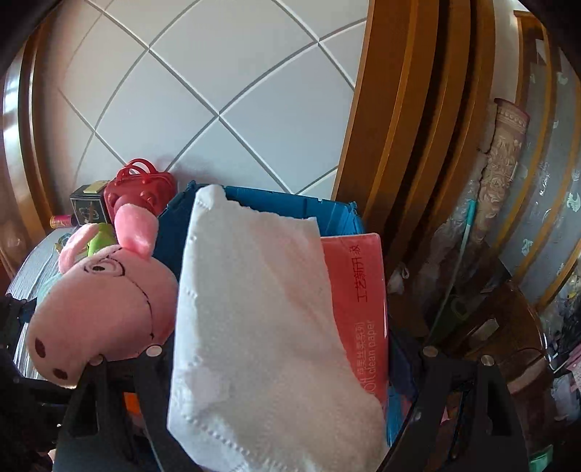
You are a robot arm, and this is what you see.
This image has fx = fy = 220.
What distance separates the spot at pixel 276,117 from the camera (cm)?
66.4cm.

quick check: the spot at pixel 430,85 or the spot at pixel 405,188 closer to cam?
The spot at pixel 430,85.

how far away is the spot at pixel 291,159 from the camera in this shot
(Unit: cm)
76.4cm.

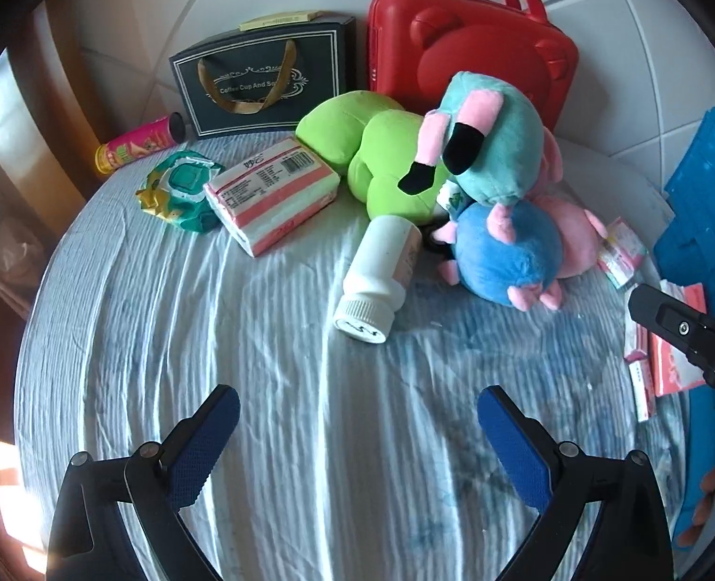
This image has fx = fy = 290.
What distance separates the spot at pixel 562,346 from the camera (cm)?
23.7cm.

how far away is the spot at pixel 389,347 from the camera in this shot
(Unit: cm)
24.2cm.

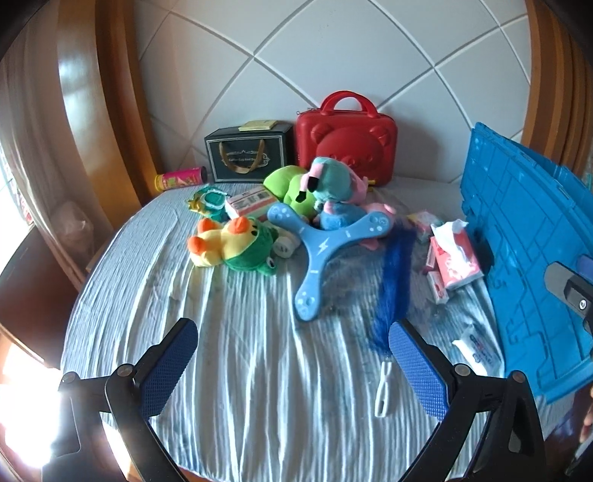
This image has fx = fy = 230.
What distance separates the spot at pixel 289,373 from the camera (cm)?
31.9cm.

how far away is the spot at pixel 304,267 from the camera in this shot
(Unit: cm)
48.4cm.

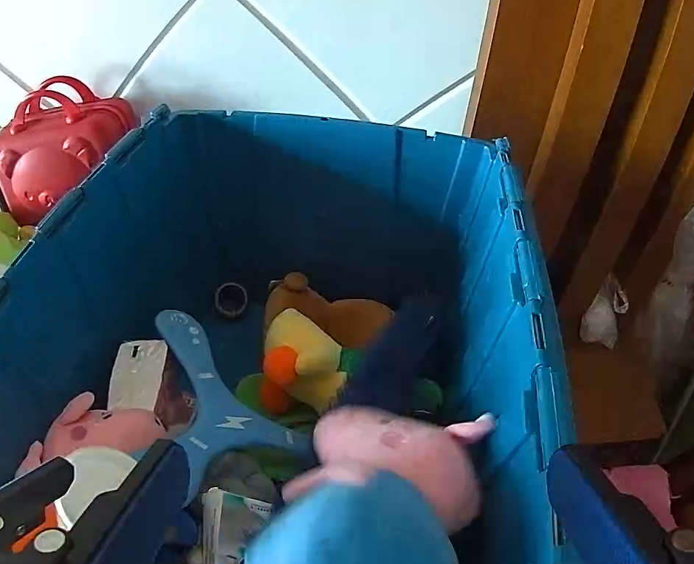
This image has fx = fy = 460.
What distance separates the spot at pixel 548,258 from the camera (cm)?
81.5cm.

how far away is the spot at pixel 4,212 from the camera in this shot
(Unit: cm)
70.7cm.

